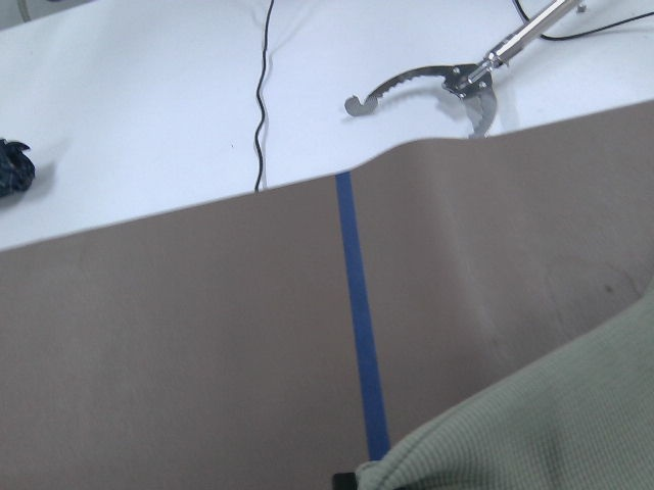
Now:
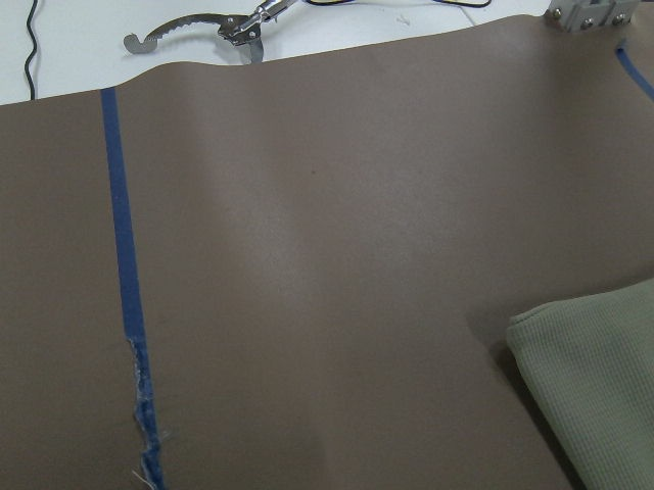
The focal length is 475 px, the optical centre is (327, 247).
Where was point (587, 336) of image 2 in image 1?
out of view
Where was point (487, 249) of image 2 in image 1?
out of view
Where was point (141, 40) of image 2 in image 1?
[362, 101]
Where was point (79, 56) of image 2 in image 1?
[302, 122]
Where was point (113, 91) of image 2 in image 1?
[349, 177]
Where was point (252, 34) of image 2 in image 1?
[483, 84]
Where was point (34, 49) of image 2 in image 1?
[262, 118]
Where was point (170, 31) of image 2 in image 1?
[390, 88]
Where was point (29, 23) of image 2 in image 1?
[258, 92]
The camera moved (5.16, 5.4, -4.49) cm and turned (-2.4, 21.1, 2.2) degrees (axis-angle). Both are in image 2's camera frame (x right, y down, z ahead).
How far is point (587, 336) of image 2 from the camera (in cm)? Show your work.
In image 1: out of view, so can't triangulate
Depth by eye ≈ 25.6 cm
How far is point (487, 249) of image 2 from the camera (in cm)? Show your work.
In image 1: out of view, so can't triangulate
Depth by eye ≈ 28.4 cm
